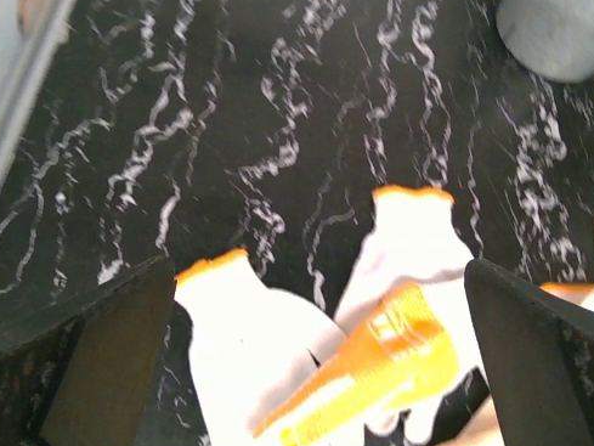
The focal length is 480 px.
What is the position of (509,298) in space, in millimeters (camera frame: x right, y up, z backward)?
(51, -18, -113)

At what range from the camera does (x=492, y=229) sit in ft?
1.487

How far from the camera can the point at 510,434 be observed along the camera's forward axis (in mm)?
113

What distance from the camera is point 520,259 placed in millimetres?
445

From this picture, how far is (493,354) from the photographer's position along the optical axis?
12.4 centimetres

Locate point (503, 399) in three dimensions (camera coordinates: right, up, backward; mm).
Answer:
(52, -44, -118)

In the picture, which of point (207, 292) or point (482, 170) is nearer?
point (207, 292)

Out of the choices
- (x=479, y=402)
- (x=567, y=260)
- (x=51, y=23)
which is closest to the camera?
(x=479, y=402)

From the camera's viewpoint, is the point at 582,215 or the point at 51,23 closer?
the point at 582,215

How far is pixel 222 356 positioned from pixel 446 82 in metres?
0.364

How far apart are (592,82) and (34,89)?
60.4 cm

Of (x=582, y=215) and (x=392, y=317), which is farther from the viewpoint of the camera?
(x=582, y=215)

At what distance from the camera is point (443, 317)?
0.388 meters

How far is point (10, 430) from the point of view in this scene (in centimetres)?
7.6

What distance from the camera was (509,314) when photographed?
0.113m

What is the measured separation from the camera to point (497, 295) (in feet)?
0.395

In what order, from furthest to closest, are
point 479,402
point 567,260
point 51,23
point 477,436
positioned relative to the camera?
point 51,23 > point 567,260 > point 479,402 > point 477,436

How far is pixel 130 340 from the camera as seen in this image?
119 mm

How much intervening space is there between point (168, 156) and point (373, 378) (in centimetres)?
26.9

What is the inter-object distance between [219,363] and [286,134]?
22.2cm

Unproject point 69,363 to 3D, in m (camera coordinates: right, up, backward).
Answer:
(-0.043, -0.027, -0.092)

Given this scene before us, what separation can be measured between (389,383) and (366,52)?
34.5 centimetres

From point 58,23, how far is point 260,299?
360 mm
